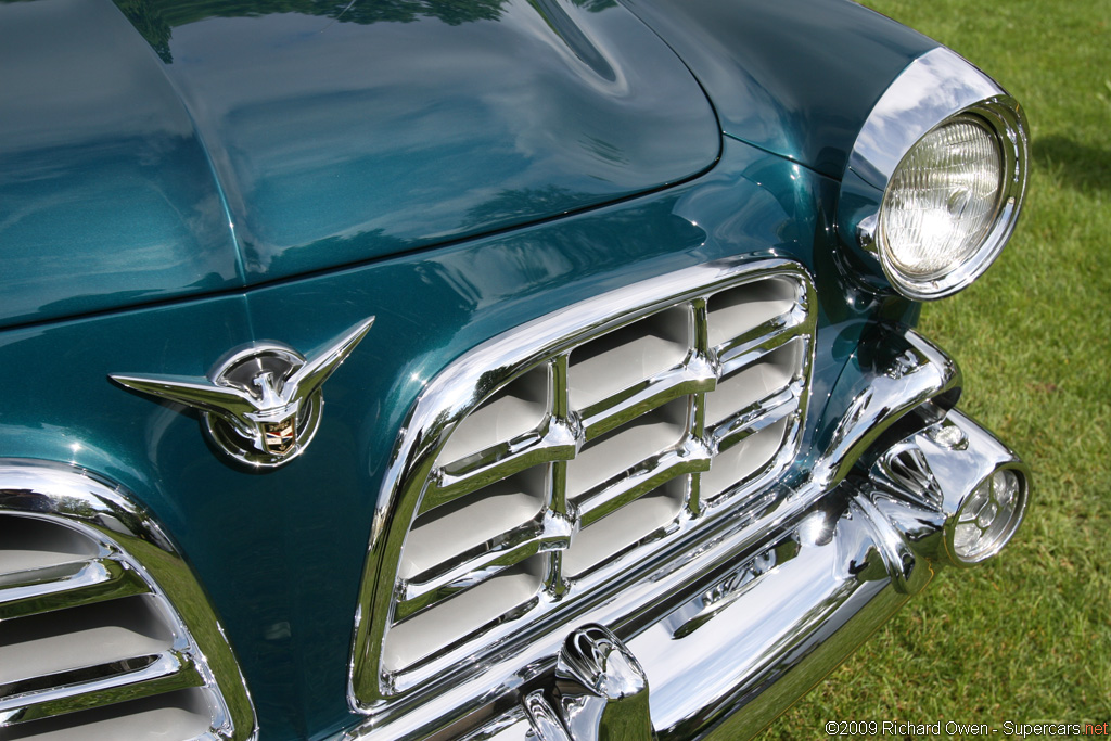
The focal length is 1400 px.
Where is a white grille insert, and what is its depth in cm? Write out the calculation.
Pixel: (584, 457)
Edges: (357, 640), (806, 280)
Span in the image = √((806 - 357)² + (640 - 280)²) = 576 px
Real span ≈ 55.4 cm
Distance = focal length · real span / span in the image = 1400 · 55.4 / 576 = 134.7 cm
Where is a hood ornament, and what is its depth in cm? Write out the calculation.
Pixel: (258, 397)
Edges: (109, 377), (369, 330)
Span in the image = √((369 - 109)² + (377 - 330)²) = 264 px
Real span ≈ 20.9 cm
Distance = focal length · real span / span in the image = 1400 · 20.9 / 264 = 110.8 cm
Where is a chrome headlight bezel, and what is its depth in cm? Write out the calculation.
Pixel: (897, 139)
Edges: (891, 288), (965, 61)
Span in the image = √((965 - 891)² + (288 - 61)²) = 239 px
Real span ≈ 24.4 cm
Distance = focal length · real span / span in the image = 1400 · 24.4 / 239 = 142.9 cm
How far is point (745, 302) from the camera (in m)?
1.457
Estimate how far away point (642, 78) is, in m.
1.428
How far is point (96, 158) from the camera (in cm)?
113.4
